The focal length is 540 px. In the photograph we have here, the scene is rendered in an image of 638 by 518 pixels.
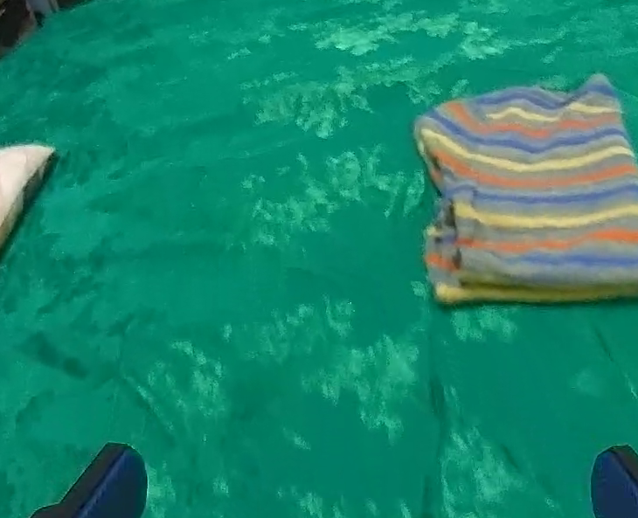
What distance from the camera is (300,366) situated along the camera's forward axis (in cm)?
38.6

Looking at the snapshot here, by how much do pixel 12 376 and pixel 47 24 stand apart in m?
1.172

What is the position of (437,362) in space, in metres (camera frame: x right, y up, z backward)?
(0.083, -0.073, -0.366)

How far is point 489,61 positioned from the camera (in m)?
0.620

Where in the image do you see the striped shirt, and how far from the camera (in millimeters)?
(547, 192), 435 millimeters

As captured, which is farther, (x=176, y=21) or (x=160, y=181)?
(x=176, y=21)

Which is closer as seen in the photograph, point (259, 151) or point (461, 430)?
point (461, 430)

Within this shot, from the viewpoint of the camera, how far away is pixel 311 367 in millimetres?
384

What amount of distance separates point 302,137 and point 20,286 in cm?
34.6

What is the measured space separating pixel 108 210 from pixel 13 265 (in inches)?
5.16

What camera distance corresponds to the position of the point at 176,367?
0.406m

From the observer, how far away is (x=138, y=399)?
39.3 cm

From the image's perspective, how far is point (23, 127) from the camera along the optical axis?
0.780 meters

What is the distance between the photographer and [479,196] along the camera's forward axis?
447 millimetres

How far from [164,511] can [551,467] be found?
0.259m

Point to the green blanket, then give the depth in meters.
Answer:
(284, 397), 0.371 meters

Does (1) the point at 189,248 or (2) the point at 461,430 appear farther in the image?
(1) the point at 189,248

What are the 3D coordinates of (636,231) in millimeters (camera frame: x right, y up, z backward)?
(260, 26, -388)

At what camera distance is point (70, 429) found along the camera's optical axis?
386 mm
